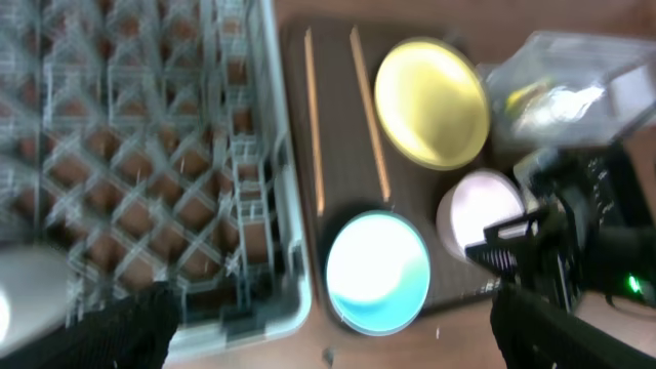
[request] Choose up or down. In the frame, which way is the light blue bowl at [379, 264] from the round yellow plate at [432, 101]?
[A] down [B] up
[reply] A
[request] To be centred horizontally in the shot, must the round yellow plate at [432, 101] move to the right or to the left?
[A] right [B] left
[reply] B
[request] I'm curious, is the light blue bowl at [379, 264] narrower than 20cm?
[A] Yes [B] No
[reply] A
